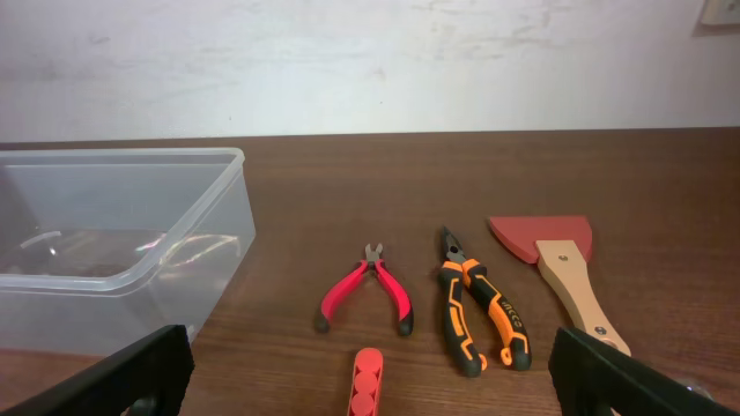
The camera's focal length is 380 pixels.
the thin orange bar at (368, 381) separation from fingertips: 16.3 centimeters
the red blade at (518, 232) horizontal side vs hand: right
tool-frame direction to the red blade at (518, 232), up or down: down
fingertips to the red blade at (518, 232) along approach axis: 25.2 centimeters
